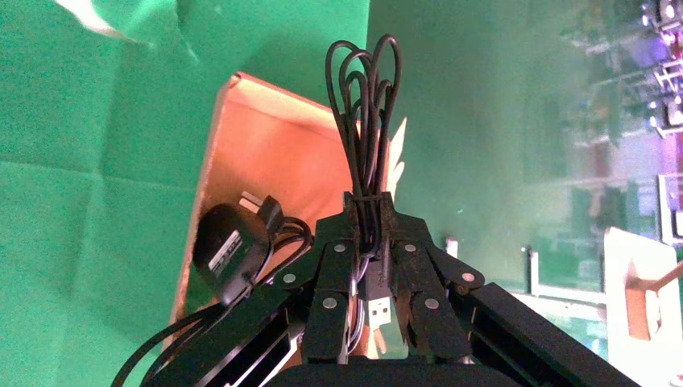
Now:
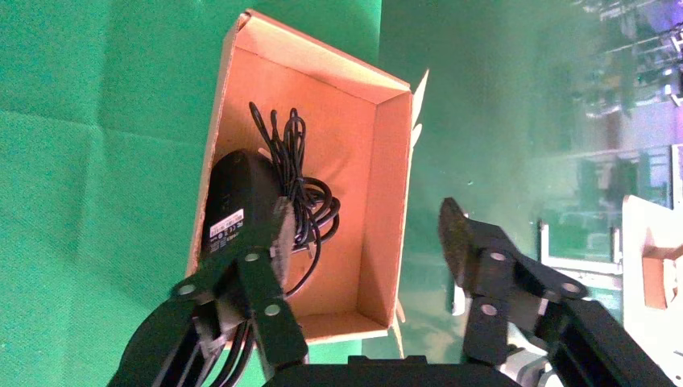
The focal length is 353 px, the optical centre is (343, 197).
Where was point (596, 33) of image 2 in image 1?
[583, 67]
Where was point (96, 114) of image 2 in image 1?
[98, 163]
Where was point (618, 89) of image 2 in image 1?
[605, 120]
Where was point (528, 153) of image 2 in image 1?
[518, 181]
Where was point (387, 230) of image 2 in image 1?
hidden
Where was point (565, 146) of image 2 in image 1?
[554, 174]
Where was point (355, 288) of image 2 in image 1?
hidden
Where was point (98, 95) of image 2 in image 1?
[101, 146]
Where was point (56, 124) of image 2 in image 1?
[61, 173]
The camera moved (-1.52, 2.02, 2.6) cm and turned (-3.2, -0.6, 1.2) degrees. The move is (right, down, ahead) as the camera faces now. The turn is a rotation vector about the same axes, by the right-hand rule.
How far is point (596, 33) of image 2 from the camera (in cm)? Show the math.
Same point in image 1: (583, 67)
Lens distortion: small
Corrected for the turn = (583, 67) rotated by (3.2, 0.6, -1.2) degrees = (591, 38)
Parallax in x = 591 − 596 = -5 px, too small to triangulate
Depth by eye ≈ 217.5 cm
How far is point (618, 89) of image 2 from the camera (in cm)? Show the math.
Same point in image 1: (605, 120)
Lens distortion: small
Corrected for the turn = (605, 120) rotated by (3.2, 0.6, -1.2) degrees = (613, 93)
Parallax in x = 613 − 618 = -5 px, too small to triangulate
Depth by eye ≈ 229.6 cm
